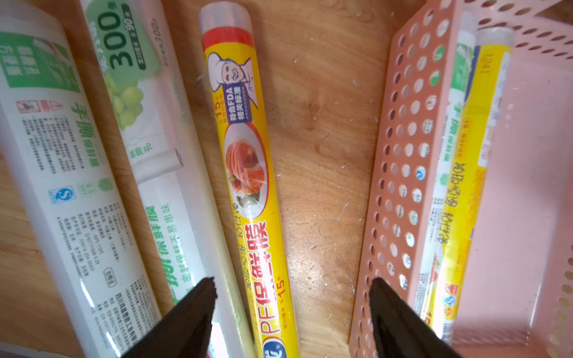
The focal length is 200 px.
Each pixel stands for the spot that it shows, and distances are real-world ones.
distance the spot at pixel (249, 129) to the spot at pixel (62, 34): 14.7 centimeters
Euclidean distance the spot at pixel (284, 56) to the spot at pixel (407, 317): 19.2 centimeters
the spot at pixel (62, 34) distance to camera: 14.3 centimeters
